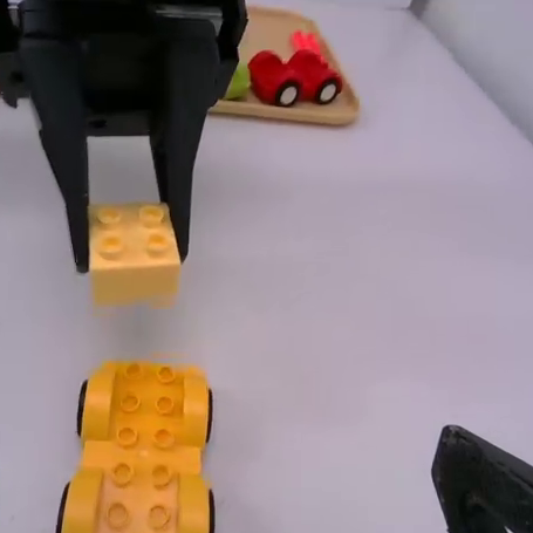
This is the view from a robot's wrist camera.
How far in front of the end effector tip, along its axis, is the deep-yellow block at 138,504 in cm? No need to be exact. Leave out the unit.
6

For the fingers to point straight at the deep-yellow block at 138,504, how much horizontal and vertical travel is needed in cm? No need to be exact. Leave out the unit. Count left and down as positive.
3, 9

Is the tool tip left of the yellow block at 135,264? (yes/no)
no

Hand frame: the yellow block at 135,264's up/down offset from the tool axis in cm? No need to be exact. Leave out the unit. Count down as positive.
-1

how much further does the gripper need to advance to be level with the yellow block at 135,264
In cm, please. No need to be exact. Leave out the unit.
8

